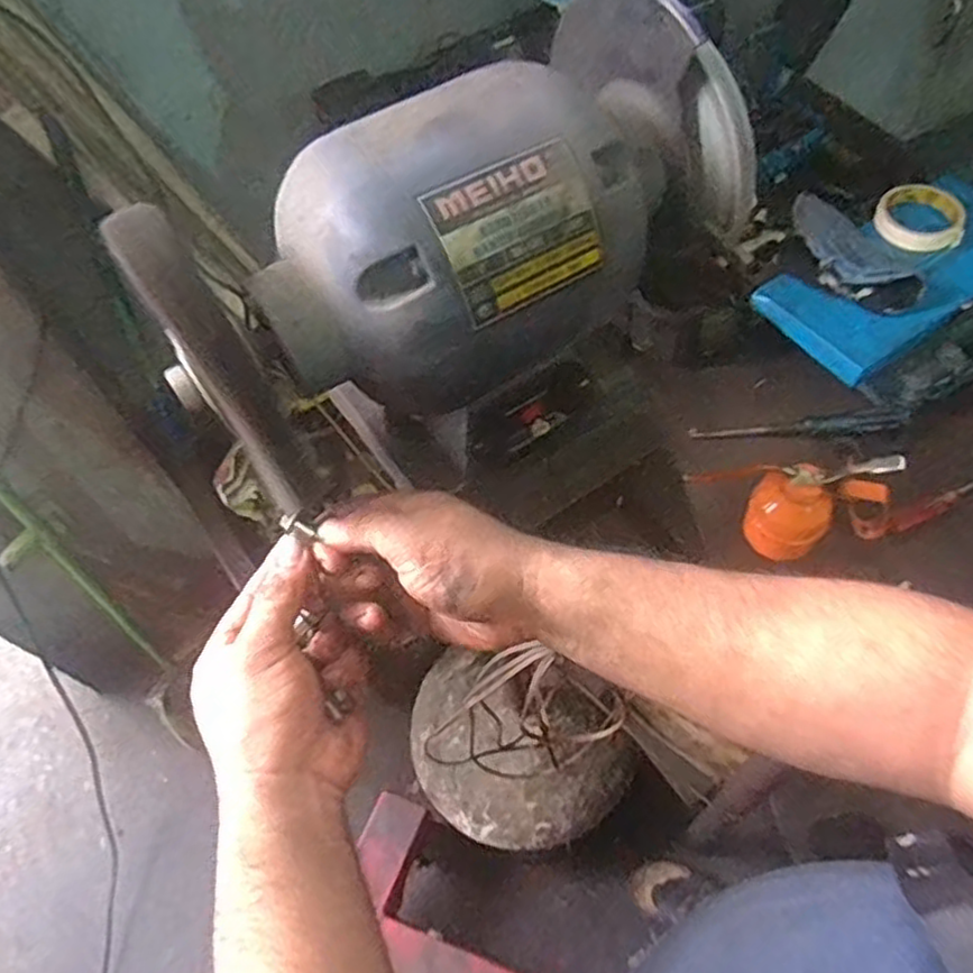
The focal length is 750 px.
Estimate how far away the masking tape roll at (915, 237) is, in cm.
86.1
